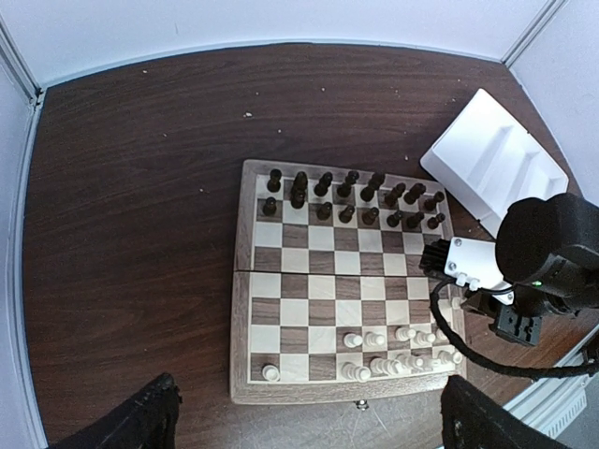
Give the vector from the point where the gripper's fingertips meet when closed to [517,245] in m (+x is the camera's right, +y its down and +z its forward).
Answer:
(0.134, -0.045, 0.081)

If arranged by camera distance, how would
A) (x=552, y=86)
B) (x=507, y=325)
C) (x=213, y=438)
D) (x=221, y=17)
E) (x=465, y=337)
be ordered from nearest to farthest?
(x=507, y=325)
(x=213, y=438)
(x=465, y=337)
(x=221, y=17)
(x=552, y=86)

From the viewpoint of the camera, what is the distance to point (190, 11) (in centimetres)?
42.2

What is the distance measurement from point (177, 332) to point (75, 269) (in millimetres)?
159

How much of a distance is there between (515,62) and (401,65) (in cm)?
48.1

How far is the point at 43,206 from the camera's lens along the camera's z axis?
0.335 m

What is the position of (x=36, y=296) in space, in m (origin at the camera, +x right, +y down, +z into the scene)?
(-0.348, 0.081, 0.295)

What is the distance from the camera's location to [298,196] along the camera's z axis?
364 millimetres

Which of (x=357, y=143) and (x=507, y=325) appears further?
(x=357, y=143)

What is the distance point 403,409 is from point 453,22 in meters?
0.779

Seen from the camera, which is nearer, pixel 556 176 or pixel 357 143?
pixel 357 143

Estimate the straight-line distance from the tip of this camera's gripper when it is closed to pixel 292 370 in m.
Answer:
0.237

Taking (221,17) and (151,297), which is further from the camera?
(221,17)

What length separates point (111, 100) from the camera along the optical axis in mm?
413

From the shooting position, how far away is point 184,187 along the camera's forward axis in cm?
38.5

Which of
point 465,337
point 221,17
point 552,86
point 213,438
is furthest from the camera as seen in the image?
point 552,86

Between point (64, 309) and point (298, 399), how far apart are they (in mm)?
301

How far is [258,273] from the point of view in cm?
33.9

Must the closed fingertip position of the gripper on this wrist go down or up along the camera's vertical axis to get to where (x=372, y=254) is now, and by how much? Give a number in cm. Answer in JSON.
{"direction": "up", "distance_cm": 2.8}

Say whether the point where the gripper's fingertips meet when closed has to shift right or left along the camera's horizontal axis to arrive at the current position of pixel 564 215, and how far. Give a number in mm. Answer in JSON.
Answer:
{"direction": "right", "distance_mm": 147}

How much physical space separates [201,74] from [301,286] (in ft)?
1.262

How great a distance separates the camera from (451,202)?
0.460 meters

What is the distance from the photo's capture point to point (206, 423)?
11.56 inches

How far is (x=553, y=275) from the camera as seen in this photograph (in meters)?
0.152

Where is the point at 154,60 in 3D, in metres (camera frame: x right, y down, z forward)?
(-0.273, -0.309, 0.457)

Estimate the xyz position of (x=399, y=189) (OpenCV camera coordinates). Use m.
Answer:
(0.111, -0.054, 0.371)

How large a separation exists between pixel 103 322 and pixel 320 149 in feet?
1.214
